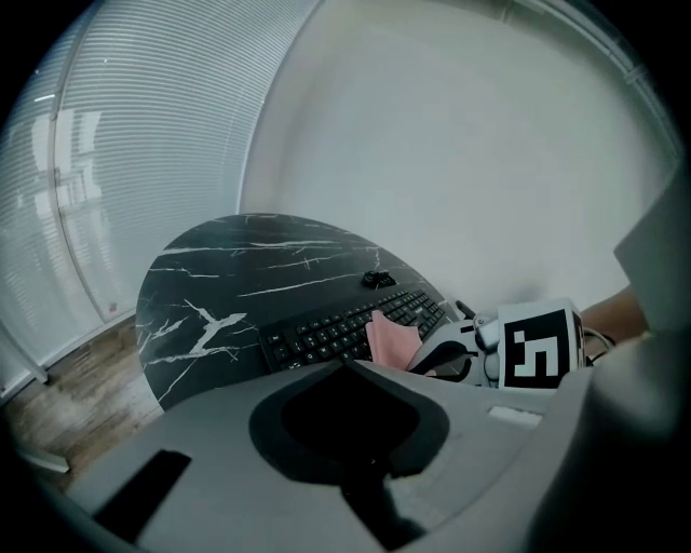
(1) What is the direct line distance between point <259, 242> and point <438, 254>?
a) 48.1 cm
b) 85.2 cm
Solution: b)
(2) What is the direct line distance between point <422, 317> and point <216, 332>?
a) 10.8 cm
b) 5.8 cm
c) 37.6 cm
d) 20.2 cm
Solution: c)
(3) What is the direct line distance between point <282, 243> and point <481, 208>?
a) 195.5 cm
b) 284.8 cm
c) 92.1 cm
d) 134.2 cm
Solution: c)
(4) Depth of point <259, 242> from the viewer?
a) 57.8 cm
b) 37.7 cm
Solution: b)
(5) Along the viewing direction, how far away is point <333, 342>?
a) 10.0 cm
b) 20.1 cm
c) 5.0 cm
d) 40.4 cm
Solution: b)
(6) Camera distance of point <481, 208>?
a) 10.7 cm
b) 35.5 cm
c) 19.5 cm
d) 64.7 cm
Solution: d)
